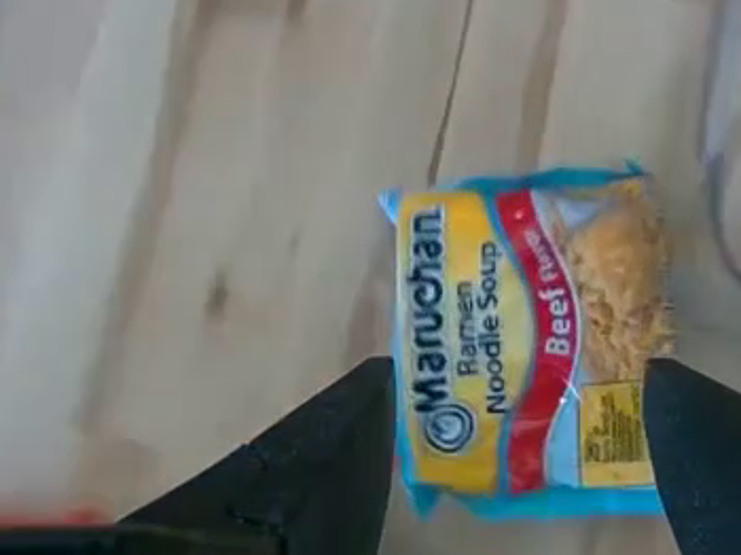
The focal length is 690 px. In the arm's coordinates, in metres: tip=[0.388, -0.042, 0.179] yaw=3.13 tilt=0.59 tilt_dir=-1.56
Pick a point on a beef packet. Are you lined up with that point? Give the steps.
Beef packet: pixel (530, 339)
Where the gripper would land: (493, 417)
Error right in the image ≈ 0.015 m
Error up in the image ≈ 0.028 m
Image right, in the arm's axes = (cos(yaw), sin(yaw)) = (cos(3.13), sin(3.13)) = (-1.000, 0.012)
Image up, in the arm's axes = (-sin(yaw), cos(yaw)) = (-0.012, -1.000)
Move = error right * image right + error up * image up = 0.015 * (-1.000, 0.012) + 0.028 * (-0.012, -1.000) = (-0.015, -0.028) m
Target = tip + move = (0.388, -0.042) + (-0.015, -0.028) = (0.373, -0.070) m
Distance to move = sqrt((-0.015)^2 + (-0.028)^2) = 0.032 m
Lined up (within 0.02 m)? 0.032 >= 0.02, so no
